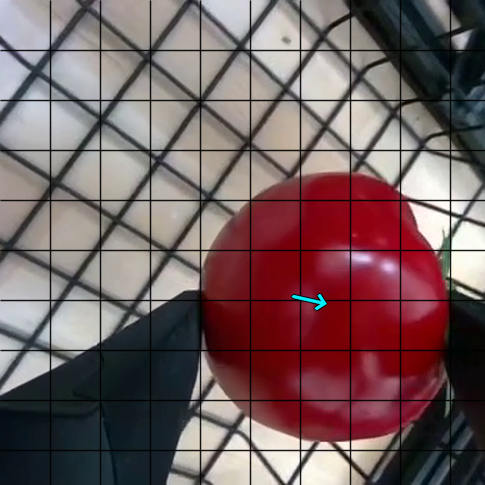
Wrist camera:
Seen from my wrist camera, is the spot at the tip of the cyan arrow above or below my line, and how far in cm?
up by 1.3 cm
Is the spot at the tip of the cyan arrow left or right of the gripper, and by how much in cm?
left by 0.3 cm
